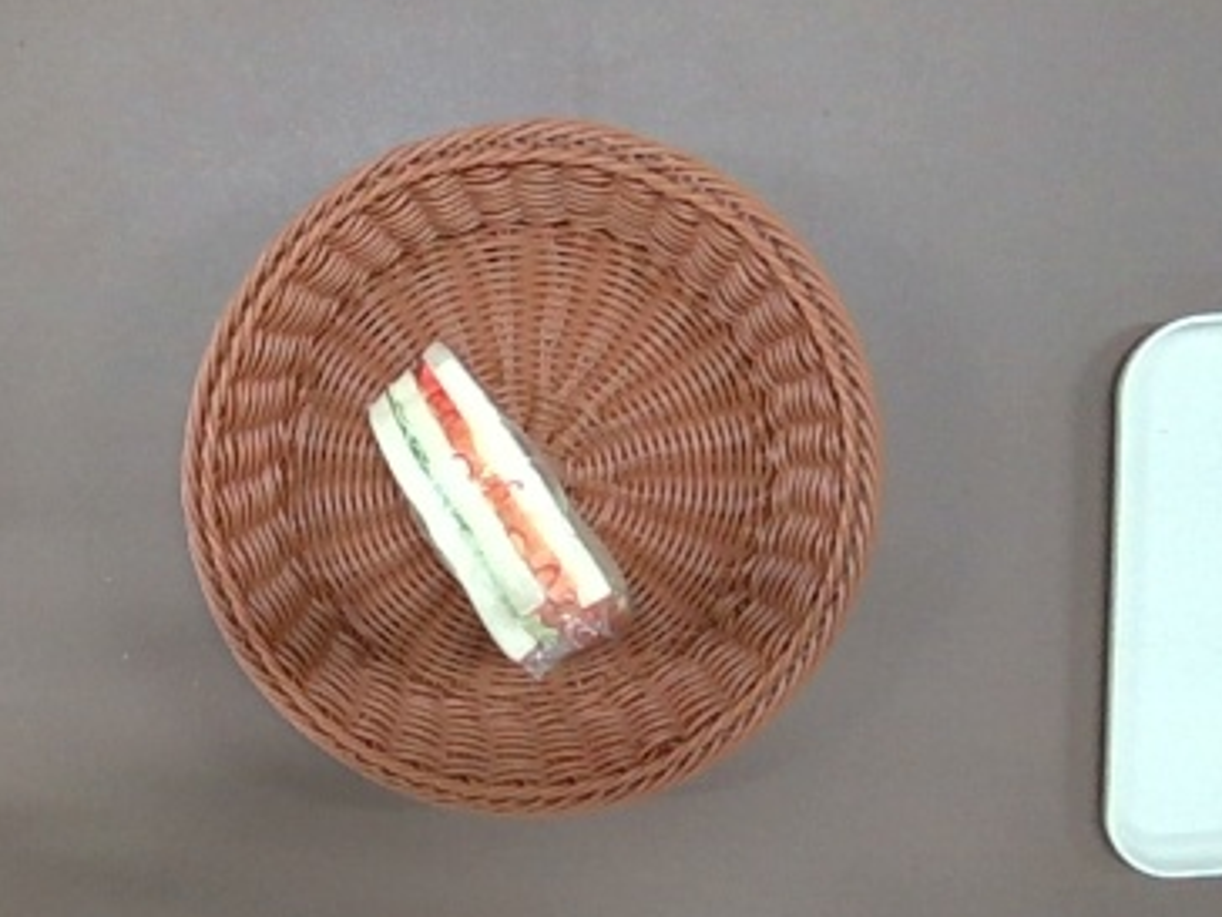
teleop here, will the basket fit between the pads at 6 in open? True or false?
False
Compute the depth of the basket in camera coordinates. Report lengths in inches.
22.5
